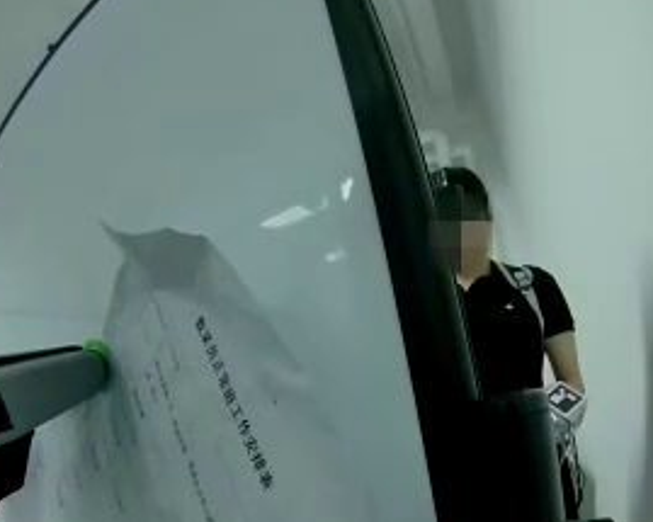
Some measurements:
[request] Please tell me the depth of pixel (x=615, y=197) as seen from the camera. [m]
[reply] 0.941 m.
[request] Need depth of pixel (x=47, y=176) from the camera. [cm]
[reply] 32.5 cm.
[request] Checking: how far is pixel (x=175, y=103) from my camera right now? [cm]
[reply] 22.4 cm.
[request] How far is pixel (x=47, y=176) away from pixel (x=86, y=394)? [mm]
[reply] 252 mm.
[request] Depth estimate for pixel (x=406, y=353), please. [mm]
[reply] 108 mm.
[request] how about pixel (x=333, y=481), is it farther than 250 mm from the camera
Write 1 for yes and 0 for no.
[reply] 0
